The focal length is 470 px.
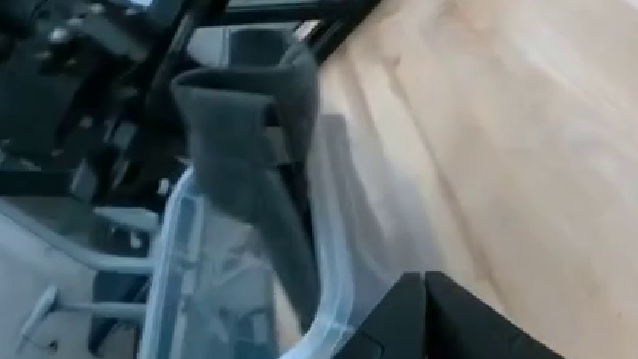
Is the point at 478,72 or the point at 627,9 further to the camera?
the point at 478,72

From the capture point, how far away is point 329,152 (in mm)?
251

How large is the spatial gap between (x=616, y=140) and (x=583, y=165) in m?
0.026

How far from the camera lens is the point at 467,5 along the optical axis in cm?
50.1

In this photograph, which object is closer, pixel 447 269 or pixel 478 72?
pixel 447 269

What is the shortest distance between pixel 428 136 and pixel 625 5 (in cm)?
18.9

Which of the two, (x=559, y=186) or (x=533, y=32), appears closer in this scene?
(x=559, y=186)

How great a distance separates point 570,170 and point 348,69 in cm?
38.5

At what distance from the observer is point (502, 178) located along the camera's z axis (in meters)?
0.353

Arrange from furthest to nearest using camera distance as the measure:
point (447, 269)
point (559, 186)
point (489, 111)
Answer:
point (489, 111) → point (447, 269) → point (559, 186)

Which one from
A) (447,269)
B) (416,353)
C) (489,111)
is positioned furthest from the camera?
(489,111)

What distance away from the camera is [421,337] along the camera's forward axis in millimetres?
69

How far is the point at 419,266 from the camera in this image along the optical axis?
375 millimetres

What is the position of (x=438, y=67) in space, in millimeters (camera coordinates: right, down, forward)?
(125, -115, 485)

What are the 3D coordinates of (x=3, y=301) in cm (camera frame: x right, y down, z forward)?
(-114.1, 44.8, 182.1)

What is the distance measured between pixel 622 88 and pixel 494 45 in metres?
0.147

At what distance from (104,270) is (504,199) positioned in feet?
5.712

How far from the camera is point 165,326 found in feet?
1.148

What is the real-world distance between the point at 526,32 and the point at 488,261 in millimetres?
217

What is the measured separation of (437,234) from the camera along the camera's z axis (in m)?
0.377

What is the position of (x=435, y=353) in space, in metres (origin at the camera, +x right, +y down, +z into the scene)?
(0.021, 0.032, 0.083)

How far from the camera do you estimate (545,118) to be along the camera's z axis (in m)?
0.349

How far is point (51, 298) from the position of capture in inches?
65.15
